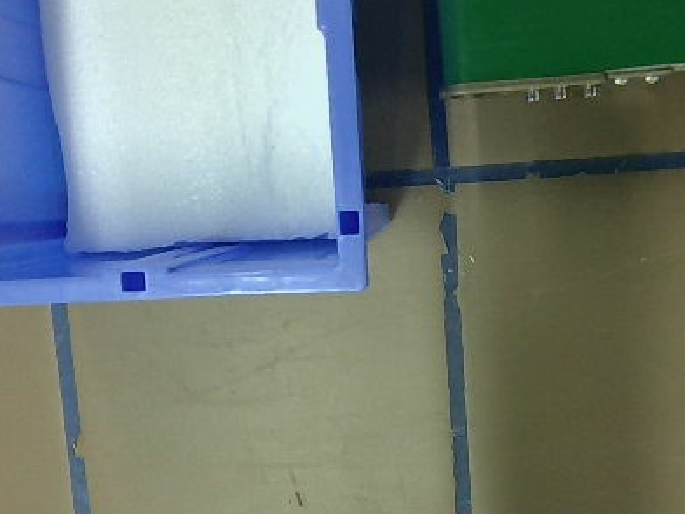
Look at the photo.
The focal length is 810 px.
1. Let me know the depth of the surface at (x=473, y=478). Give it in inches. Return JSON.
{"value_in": 19.2}
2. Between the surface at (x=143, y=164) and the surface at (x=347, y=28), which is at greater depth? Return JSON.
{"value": "surface at (x=143, y=164)"}
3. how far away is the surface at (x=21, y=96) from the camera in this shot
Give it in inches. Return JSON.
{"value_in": 17.7}
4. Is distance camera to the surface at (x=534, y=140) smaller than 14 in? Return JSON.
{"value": false}
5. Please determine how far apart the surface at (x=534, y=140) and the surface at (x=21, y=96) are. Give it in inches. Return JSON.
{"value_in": 11.0}
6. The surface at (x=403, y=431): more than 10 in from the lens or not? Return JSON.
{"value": true}
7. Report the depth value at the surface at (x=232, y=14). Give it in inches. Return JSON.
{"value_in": 17.9}
